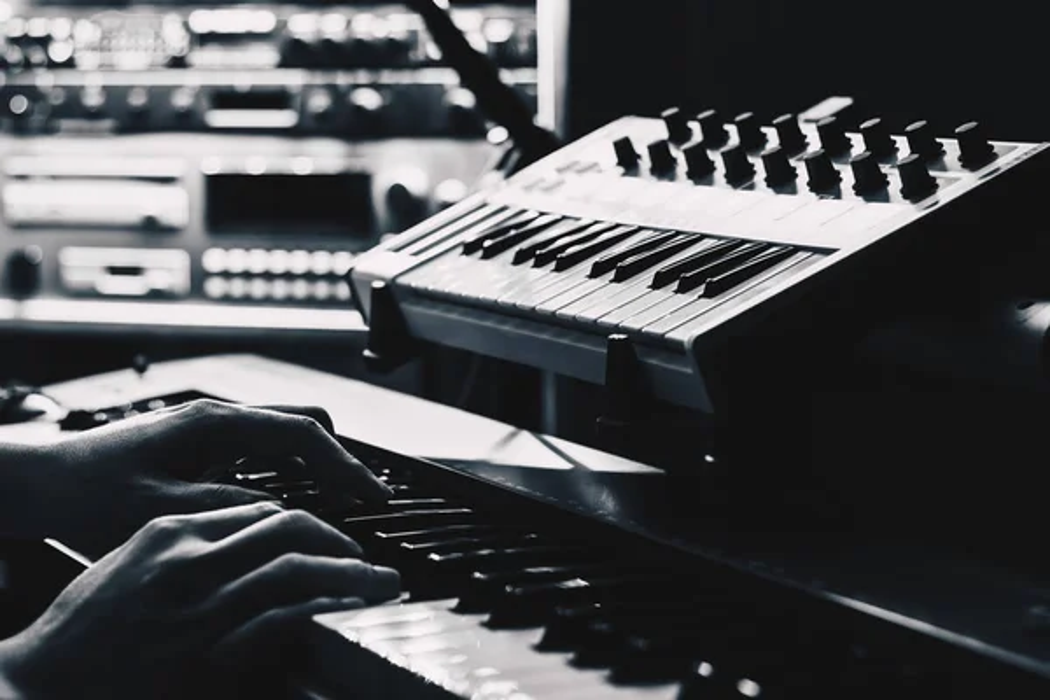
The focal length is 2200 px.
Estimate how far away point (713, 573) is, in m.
1.007
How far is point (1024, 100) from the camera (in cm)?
136.6
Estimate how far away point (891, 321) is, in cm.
108.3
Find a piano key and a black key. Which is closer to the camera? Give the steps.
Piano key: pixel (718, 266), depth ~ 112.6 cm
Black key: pixel (501, 580), depth ~ 99.6 cm
Compare the depths: 99.6 < 112.6
Closer to the camera: black key
